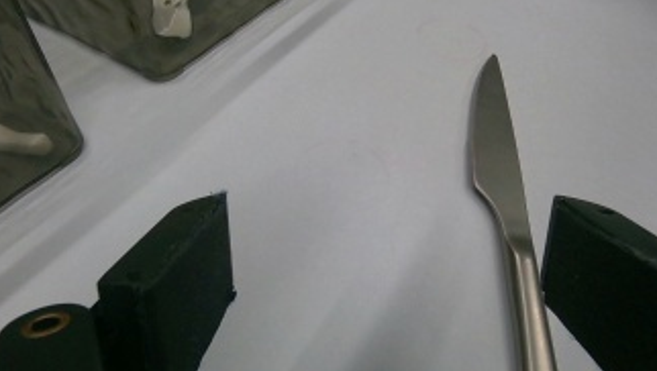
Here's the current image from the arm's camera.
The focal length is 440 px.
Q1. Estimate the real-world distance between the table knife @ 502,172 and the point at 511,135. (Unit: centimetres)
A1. It's about 2.4 centimetres.

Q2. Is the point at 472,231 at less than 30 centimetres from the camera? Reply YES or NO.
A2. YES.

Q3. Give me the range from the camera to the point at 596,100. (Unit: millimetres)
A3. Somewhere near 225 millimetres.

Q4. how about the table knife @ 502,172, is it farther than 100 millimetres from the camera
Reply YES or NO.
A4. YES.

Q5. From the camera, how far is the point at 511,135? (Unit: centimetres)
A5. Approximately 19.8 centimetres.

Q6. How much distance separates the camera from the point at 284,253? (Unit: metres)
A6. It's roughly 0.160 metres from the lens.

